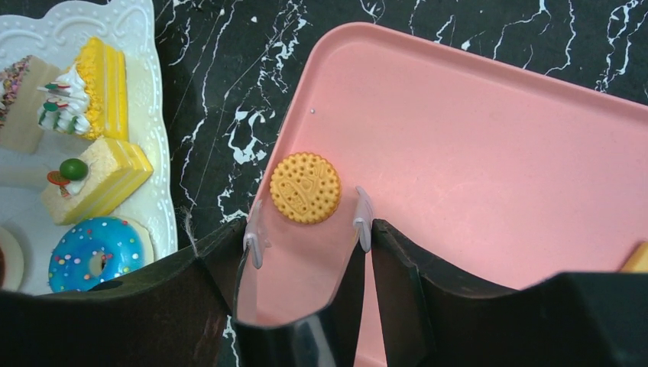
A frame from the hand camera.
State the lateral offset of the round yellow biscuit with respect to the gripper tips. Answer in cm. Digits only. Count right as positive.
=> -0.4
Tell me the gap between the fingertips and the blue doughnut. Answer in cm. Digits only.
=> 16.3
The pink tray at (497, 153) sits on which side of the fingers, left or right?
=> right
